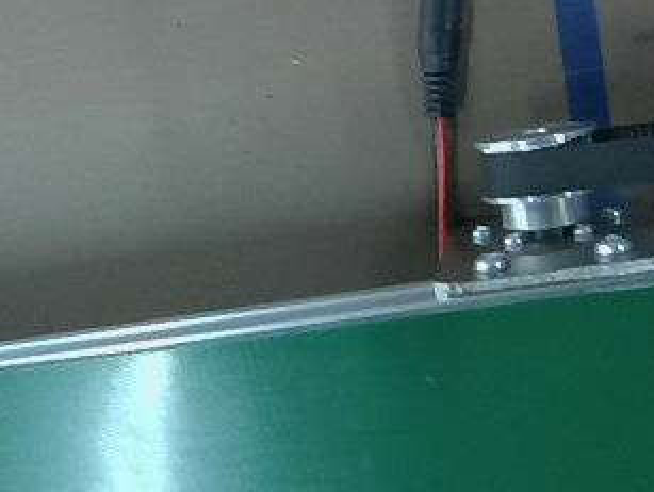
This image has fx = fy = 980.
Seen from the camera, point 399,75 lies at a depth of two hundred sixty-two millimetres.
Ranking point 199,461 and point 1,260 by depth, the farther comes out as point 1,260.
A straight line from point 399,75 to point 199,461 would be one hundred thirteen millimetres long.
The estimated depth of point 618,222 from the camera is two hundred twenty-six millimetres.
